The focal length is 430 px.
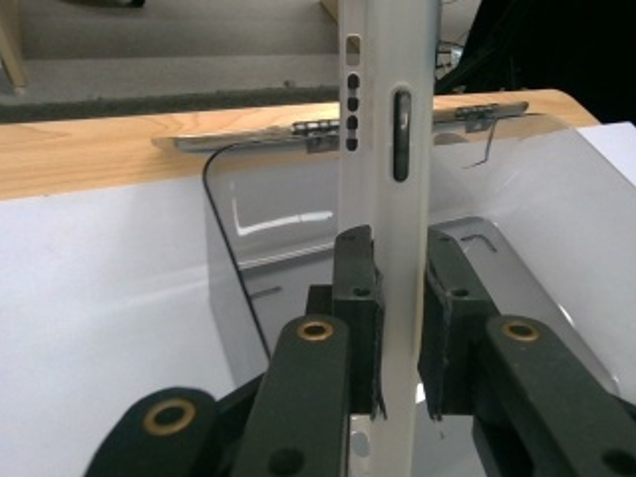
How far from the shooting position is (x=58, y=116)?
1167 mm

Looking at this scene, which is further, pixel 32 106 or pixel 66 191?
pixel 32 106

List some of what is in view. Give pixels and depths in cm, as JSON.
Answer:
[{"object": "phone case", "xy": [386, 150], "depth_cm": 7.9}, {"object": "open box", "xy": [543, 259], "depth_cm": 29.9}]

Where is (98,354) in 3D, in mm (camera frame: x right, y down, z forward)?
(-109, 58, 221)

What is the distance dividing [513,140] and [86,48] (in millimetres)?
1464

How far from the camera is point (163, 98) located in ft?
4.214

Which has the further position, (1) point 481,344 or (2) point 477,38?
(2) point 477,38

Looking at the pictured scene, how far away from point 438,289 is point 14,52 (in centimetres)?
147.1

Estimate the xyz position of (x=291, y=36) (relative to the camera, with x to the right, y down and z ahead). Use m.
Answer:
(-0.101, -0.774, 1.653)

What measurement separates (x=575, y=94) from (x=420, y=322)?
5.141ft

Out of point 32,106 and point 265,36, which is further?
point 265,36

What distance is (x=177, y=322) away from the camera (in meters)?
0.239

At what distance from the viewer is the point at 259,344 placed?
138 millimetres

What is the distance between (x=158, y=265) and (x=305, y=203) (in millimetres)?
94

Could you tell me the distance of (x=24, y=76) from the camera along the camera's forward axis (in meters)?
1.208

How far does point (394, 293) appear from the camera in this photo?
0.088m

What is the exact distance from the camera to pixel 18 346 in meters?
0.217

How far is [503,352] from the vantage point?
6.5 centimetres
